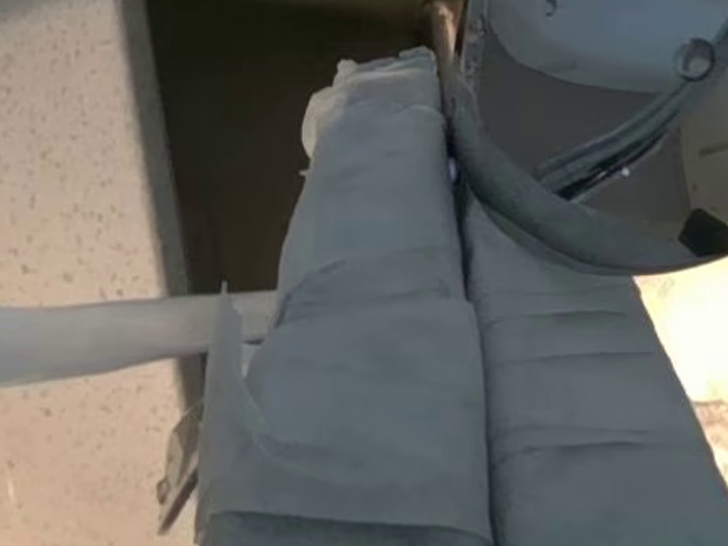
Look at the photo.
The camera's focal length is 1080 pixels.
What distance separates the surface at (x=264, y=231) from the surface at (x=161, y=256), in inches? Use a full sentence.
The surface at (x=264, y=231) and the surface at (x=161, y=256) are 2.0 inches apart.

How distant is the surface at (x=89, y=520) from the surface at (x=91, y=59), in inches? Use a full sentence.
The real-world distance between the surface at (x=91, y=59) and the surface at (x=89, y=520) is approximately 7.1 inches.

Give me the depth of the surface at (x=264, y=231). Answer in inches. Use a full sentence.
From where the picture was taken, the surface at (x=264, y=231) is about 17.0 inches away.

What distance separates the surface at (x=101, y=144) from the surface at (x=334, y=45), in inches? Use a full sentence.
A straight line from the surface at (x=101, y=144) to the surface at (x=334, y=45) would be 4.8 inches long.

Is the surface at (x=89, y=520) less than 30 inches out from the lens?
yes

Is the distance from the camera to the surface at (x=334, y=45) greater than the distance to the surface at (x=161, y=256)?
yes

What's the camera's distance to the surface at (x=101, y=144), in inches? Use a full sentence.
The surface at (x=101, y=144) has a depth from the camera of 15.8 inches.

